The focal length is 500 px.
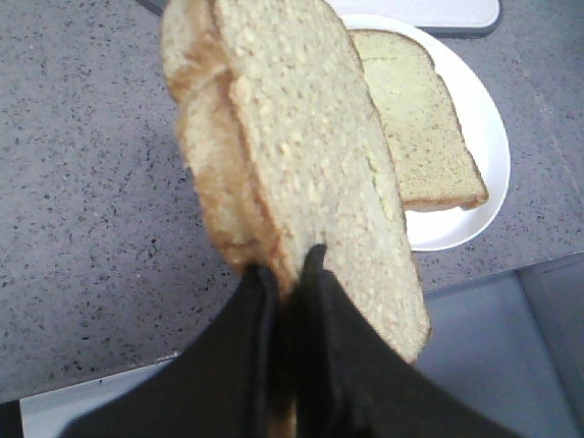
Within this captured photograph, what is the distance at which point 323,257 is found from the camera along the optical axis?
0.128 meters

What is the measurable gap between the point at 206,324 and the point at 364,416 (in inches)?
8.87

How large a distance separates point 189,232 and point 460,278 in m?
0.186

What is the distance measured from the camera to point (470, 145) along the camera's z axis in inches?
14.96

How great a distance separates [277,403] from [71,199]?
0.682ft

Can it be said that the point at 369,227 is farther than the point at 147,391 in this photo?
Yes

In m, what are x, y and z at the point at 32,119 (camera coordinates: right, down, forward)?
(-0.146, -0.056, 0.281)

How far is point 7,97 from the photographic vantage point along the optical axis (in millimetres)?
281

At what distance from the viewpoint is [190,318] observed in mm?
278

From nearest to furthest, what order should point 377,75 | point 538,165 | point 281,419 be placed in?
point 281,419
point 377,75
point 538,165

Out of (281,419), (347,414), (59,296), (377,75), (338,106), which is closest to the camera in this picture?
(347,414)

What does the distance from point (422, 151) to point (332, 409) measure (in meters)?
0.289

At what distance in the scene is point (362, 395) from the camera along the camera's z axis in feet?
0.227

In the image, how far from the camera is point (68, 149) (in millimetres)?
284

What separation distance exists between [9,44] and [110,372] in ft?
0.645

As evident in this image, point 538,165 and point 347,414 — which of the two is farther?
point 538,165

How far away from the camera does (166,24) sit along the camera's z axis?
116 mm

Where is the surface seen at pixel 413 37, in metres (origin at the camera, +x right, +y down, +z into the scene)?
(0.094, -0.140, 0.380)

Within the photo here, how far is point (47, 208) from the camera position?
27.0 cm

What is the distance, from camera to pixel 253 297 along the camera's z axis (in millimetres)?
102

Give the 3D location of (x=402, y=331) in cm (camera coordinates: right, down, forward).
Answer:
(3.8, 3.8, 17.4)

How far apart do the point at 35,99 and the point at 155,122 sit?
67mm

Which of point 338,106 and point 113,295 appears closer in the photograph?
point 338,106
